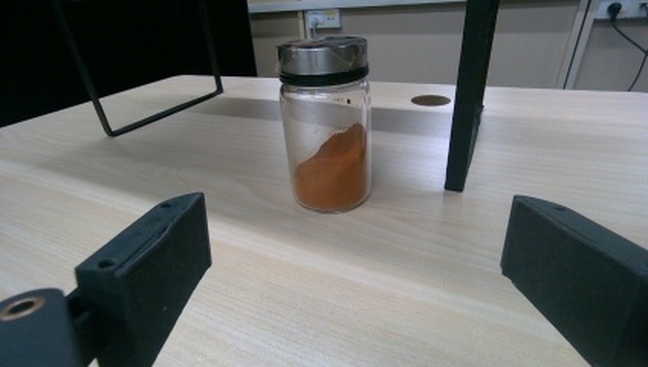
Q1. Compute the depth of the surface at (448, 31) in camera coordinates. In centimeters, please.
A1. 139.4 cm, roughly.

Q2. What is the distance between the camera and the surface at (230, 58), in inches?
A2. 59.0 in or so.

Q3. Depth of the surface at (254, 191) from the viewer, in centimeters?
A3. Around 29.1 cm.

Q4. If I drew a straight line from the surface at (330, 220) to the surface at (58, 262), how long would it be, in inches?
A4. 7.4 in or so.

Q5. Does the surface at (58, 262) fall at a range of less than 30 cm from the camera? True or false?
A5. true

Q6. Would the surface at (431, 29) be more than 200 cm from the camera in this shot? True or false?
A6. false

